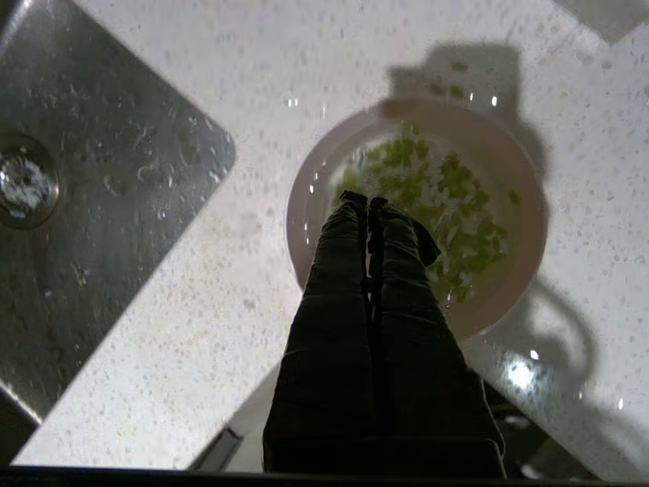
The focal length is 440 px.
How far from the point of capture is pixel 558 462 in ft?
0.843

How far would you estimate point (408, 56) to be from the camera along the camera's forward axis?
9.54 inches

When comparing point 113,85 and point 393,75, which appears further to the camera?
point 113,85

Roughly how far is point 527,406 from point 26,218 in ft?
1.915

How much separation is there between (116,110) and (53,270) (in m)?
0.220

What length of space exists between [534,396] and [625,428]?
0.051 m

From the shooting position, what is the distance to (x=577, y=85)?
0.230 m

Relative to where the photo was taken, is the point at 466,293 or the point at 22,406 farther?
the point at 22,406

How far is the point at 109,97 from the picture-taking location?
50.0cm

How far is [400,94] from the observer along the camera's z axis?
245 mm

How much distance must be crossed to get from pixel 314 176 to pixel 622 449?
23.0 cm

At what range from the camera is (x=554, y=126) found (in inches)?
9.21

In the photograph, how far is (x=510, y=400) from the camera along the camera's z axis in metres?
0.254

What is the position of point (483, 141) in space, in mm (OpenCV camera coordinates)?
(73, -47, 205)

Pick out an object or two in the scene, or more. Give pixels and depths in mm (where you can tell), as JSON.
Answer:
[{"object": "steel sink", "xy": [44, 222], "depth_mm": 541}, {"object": "bowl", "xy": [414, 216]}]

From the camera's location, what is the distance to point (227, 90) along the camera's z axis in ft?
0.858

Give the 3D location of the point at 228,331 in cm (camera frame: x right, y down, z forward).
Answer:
(-6.1, 5.6, 27.8)

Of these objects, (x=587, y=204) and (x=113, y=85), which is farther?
(x=113, y=85)
